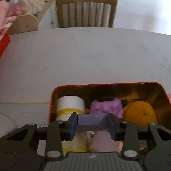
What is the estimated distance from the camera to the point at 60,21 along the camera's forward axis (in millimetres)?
921

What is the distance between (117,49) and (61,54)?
16.0cm

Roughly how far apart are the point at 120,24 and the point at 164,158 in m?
1.193

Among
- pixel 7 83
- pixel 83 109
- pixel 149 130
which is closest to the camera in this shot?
pixel 149 130

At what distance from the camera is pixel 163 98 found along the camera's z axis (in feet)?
0.620

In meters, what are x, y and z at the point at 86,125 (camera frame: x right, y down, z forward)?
(0.001, 0.042, 0.133)

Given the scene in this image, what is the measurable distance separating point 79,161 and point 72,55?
30.9 centimetres

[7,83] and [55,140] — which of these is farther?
[7,83]

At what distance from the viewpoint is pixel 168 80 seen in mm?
285

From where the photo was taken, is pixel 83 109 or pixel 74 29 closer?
pixel 83 109

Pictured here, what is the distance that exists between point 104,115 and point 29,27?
45.6 centimetres

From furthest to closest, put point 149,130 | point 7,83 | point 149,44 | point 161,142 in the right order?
point 149,44, point 7,83, point 149,130, point 161,142

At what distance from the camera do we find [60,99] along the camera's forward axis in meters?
0.192

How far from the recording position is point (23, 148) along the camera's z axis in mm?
60

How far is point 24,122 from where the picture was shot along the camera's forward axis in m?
0.219

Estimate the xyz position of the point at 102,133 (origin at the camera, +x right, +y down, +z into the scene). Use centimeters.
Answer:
(2.3, 6.7, 17.4)

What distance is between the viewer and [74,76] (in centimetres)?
29.0

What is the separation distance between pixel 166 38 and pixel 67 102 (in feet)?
1.556

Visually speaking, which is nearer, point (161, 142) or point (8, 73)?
point (161, 142)

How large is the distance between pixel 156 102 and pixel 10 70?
1.158 feet

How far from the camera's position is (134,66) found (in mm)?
316

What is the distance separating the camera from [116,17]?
998 mm

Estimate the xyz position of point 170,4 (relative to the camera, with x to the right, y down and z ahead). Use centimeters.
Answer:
(78.5, -75.8, 84.6)
